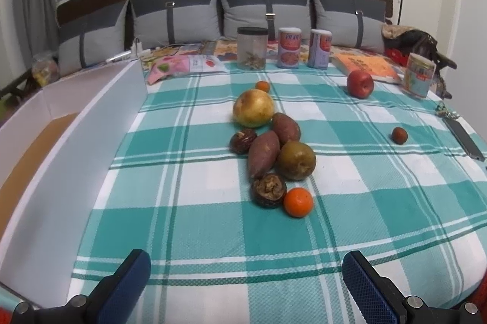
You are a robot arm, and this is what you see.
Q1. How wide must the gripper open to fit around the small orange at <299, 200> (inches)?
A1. ~1.3 inches

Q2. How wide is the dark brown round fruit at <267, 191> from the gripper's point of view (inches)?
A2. ~1.6 inches

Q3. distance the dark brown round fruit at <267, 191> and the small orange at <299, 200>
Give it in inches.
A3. ~1.4 inches

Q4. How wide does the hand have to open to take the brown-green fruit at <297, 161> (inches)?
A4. ~1.8 inches

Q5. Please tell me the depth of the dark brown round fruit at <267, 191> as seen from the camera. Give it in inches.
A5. ~10.0 inches

